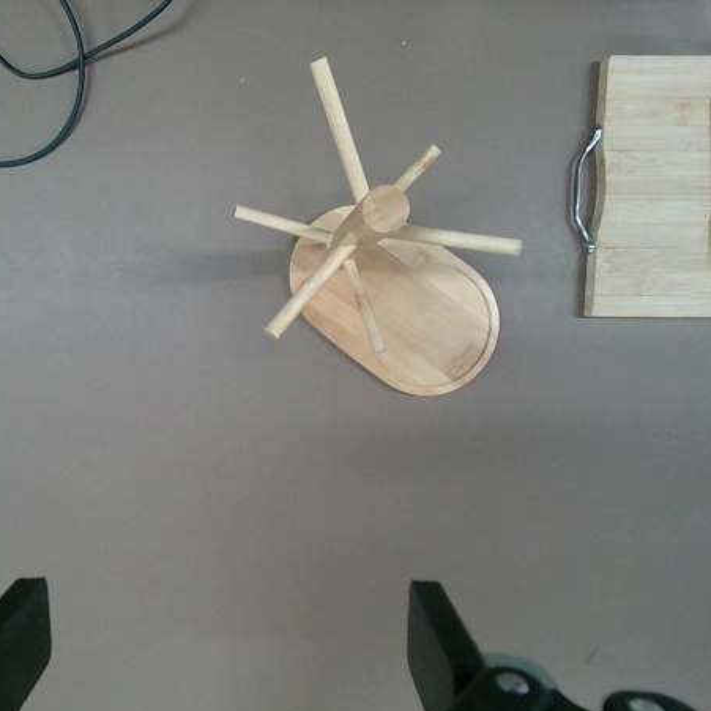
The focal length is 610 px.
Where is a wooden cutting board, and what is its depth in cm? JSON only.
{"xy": [656, 267], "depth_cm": 57.8}
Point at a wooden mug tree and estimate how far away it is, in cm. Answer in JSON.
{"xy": [413, 319], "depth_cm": 59.3}
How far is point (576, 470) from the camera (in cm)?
61.7
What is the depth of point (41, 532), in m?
0.628
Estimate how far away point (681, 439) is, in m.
0.612
